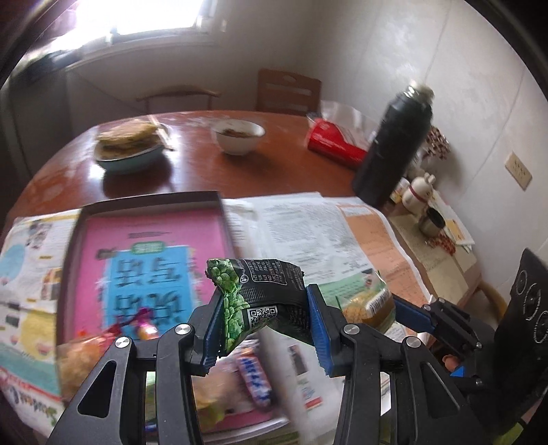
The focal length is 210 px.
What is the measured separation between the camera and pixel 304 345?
221 mm

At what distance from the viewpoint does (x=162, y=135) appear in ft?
1.13

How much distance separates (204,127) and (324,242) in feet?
1.52

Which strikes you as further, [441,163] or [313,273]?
[441,163]

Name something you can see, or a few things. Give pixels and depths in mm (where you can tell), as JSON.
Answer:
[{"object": "red tissue pack", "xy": [336, 144], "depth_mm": 502}, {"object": "brown round table", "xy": [274, 161], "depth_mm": 464}, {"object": "cup", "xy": [432, 219], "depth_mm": 393}, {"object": "white bowl", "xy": [238, 135]}, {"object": "pink-lined box", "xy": [151, 253], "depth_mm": 239}, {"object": "tall black flask", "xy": [394, 144], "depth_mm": 333}]

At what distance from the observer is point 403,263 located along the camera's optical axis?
33.7 cm

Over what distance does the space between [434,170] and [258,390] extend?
930 millimetres

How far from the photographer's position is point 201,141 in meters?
0.47

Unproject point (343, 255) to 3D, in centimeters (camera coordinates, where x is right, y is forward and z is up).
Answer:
(11.7, 32.2, -3.4)

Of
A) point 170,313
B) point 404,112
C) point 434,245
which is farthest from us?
point 434,245

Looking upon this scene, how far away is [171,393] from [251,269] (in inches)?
2.86

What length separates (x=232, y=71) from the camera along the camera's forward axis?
3.197ft

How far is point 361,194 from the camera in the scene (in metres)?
0.44

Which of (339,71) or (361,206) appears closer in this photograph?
(361,206)

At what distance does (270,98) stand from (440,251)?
3.679 ft

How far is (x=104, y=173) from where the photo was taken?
0.33 meters

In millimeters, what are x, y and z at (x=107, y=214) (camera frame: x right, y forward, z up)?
(-240, 244, 30)

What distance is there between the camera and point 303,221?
1.145 feet
